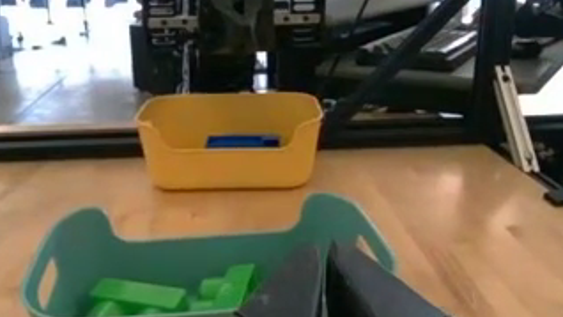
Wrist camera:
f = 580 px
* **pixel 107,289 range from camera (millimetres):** 364
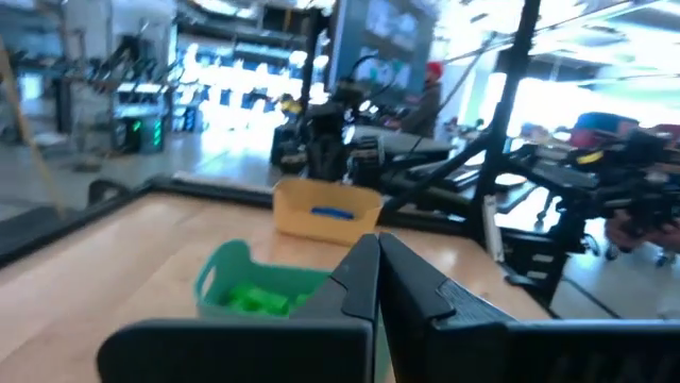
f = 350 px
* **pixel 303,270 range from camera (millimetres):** 405
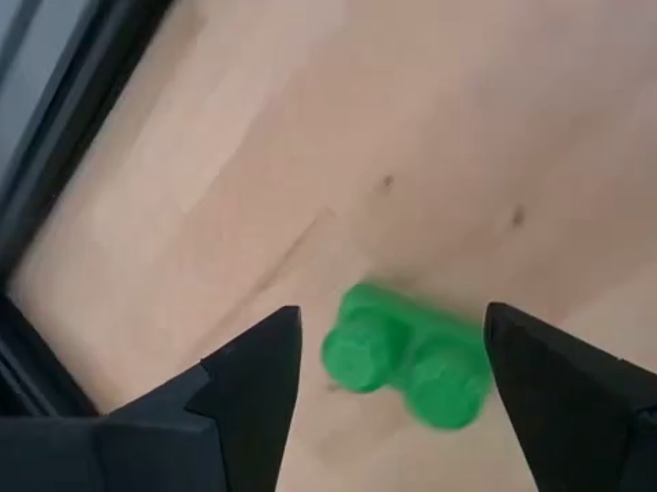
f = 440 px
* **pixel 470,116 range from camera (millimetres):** 156
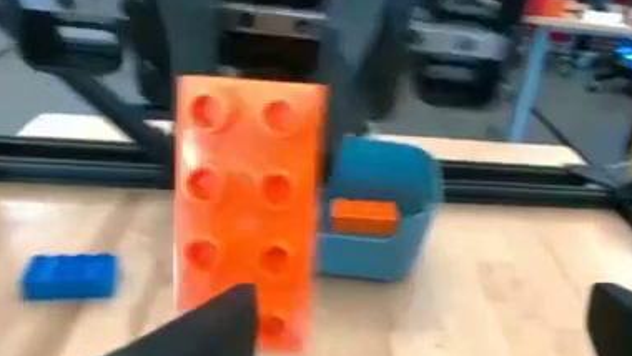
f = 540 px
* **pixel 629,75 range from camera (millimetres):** 4276
